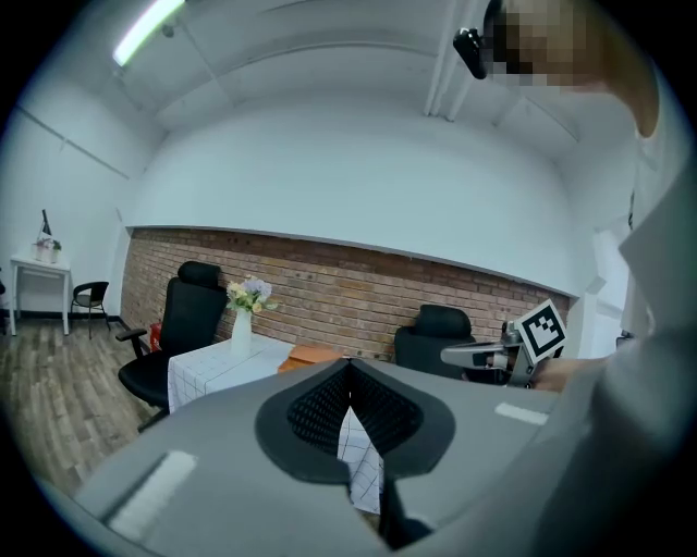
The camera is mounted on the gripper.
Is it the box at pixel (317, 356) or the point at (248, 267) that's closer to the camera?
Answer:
The box at pixel (317, 356) is nearer the lens.
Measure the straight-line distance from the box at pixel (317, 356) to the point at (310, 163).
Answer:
About 118.7 centimetres apart.
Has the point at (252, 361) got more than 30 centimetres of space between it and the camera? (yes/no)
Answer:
yes
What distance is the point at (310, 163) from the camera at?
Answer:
Its depth is about 98.0 centimetres.
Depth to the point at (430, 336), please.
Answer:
I'd say 82.8 centimetres.
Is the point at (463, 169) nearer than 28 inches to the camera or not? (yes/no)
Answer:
no
